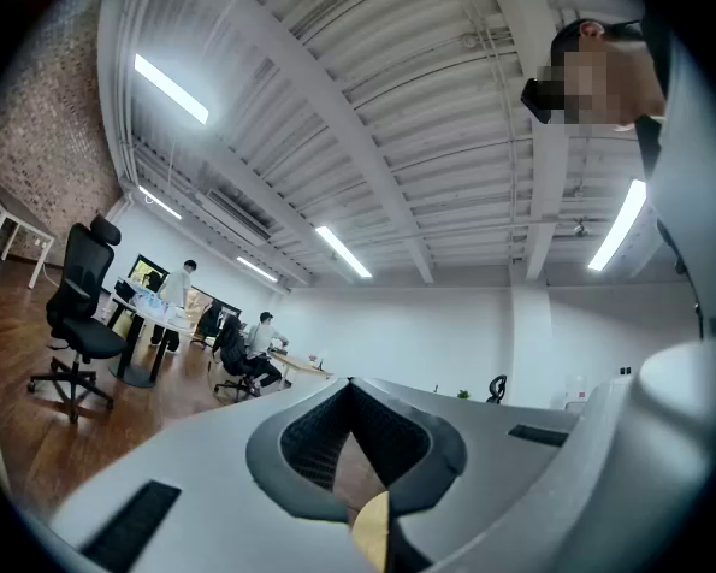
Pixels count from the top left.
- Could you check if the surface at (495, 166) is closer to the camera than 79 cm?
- Nope
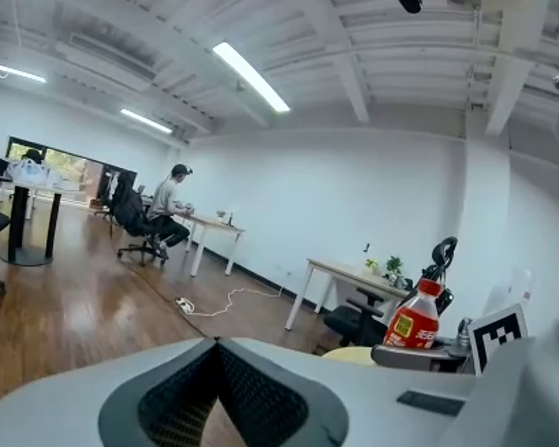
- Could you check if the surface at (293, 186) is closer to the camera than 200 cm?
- Nope
